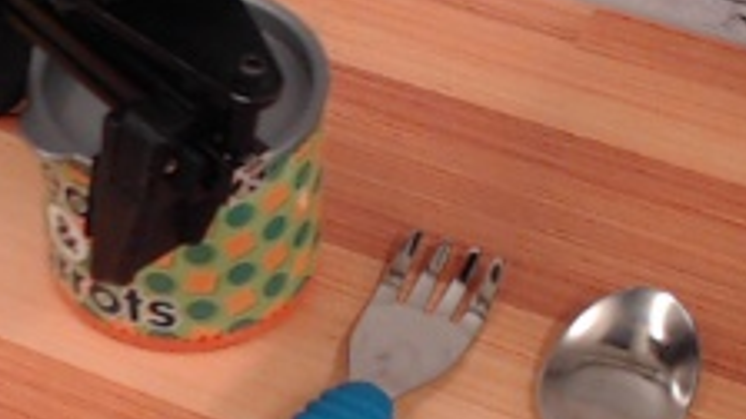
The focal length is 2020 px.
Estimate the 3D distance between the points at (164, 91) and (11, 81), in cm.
7.4
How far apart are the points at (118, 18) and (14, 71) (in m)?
0.077
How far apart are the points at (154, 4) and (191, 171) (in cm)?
3.3
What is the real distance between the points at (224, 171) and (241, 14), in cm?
2.9
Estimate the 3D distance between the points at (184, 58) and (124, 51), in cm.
2.9
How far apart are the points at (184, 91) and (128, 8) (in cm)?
1.8
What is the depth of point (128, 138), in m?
0.376
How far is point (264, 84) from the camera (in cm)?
36.1
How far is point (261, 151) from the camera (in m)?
0.375
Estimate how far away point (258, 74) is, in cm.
36.2
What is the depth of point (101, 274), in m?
0.410
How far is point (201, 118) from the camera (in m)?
0.373
